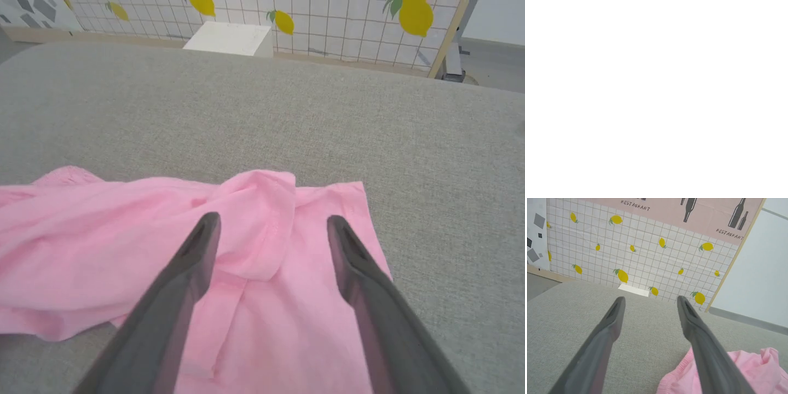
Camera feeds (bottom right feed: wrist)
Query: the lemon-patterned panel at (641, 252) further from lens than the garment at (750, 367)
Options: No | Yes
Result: Yes
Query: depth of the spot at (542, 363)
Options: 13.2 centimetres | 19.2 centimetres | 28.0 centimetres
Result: 19.2 centimetres
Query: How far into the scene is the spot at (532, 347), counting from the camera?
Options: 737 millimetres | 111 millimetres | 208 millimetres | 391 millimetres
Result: 208 millimetres
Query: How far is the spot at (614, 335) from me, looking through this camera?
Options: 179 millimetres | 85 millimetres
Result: 85 millimetres
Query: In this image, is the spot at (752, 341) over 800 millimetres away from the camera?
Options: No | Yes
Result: No
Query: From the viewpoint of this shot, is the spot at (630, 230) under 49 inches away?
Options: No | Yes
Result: Yes
